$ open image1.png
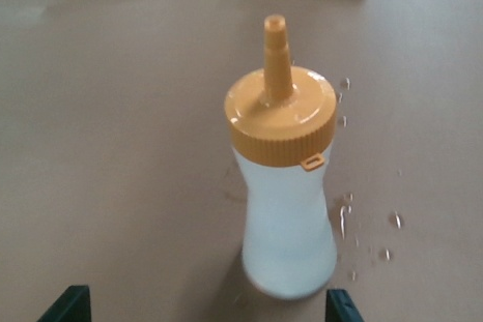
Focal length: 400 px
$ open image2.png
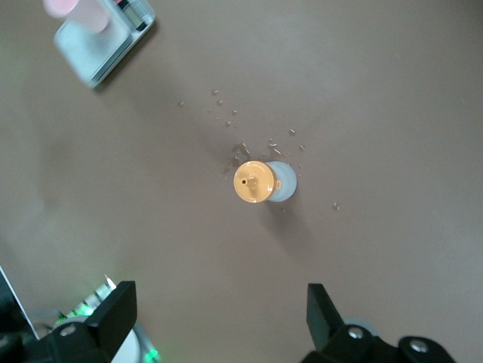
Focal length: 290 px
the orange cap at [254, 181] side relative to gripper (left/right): right
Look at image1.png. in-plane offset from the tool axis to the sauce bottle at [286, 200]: 36 mm to the right, 30 mm up
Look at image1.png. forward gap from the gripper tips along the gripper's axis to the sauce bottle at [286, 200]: 42 mm
